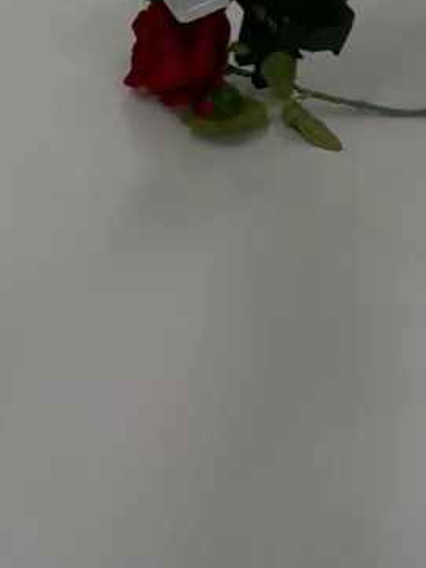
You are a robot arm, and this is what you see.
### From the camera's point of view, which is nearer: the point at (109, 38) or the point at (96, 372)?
point at (96, 372)

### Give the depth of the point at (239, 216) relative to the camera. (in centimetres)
45.9

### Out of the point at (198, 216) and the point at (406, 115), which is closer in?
point at (198, 216)

